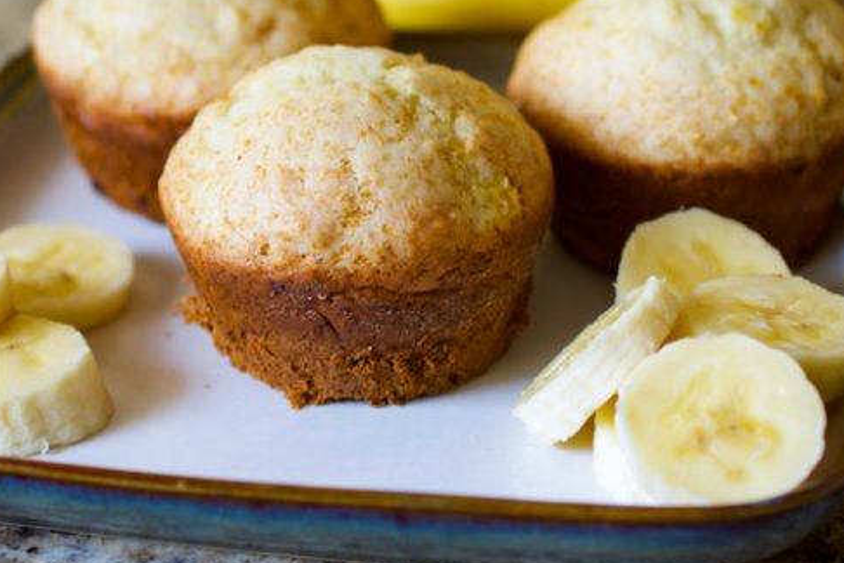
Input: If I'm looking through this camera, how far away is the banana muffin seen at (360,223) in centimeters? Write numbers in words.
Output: Thirty-nine centimetres.
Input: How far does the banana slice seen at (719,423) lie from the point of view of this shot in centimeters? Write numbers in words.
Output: Thirty-six centimetres.
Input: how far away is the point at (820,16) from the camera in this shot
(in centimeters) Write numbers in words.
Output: Forty-four centimetres.
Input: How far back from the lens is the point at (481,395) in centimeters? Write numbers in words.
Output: Forty-one centimetres.
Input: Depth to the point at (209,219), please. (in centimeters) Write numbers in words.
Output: Forty centimetres.
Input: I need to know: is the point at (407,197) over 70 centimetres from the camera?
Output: Nope.
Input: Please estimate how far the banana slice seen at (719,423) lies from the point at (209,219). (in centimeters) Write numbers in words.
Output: Ten centimetres.
